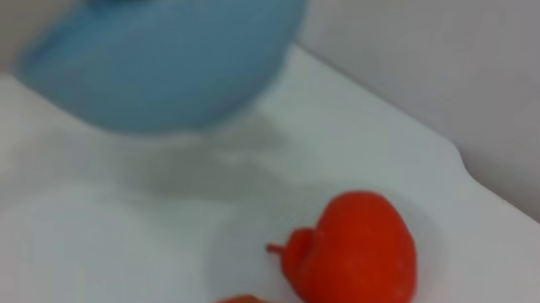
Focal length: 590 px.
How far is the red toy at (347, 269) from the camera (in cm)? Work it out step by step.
Physical size ~ 7.3 cm
Opposite edges: (305, 300), (406, 228)
Size in the image = sqrt((406 - 305)**2 + (300 - 228)**2) = 124 px
Depth = focal length * physical size / size in the image = 590 * 7.3 / 124 = 34.7 cm
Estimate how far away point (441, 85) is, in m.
0.47
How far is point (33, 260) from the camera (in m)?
0.41
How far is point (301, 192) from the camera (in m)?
0.45
